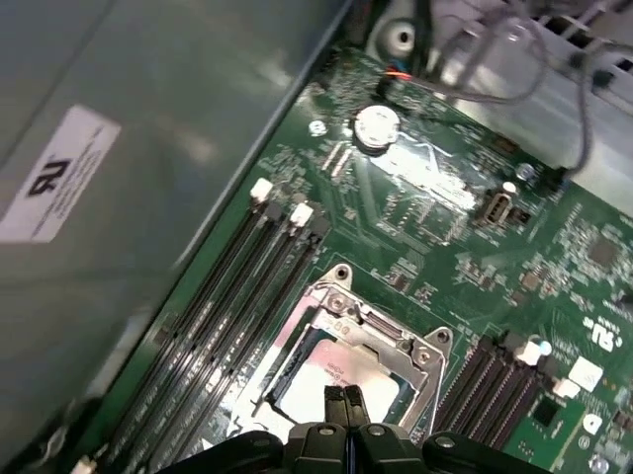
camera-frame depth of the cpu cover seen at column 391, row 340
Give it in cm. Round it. 18
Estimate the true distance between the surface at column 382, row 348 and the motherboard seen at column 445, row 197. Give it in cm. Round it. 8
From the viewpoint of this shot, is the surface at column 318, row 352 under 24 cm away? yes
